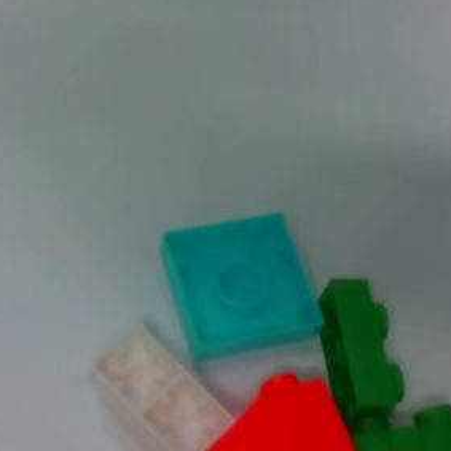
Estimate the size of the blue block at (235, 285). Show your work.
True size ≈ 3.3 cm
Edge pixels: (176, 298), (305, 272)
Size in the image = √((305 - 176)² + (298 - 272)²) = 132 px
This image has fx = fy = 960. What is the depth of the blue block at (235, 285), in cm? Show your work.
Distance from the camera = focal length × true size / size in the image = 960 × 3.3 / 132 = 24.0 cm
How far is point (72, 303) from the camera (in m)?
0.236
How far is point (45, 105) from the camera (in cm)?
26.8
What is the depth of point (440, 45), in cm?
29.7
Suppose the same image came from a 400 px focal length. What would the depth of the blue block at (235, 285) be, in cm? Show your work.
Distance from the camera = focal length × true size / size in the image = 400 × 3.3 / 132 = 10.0 cm
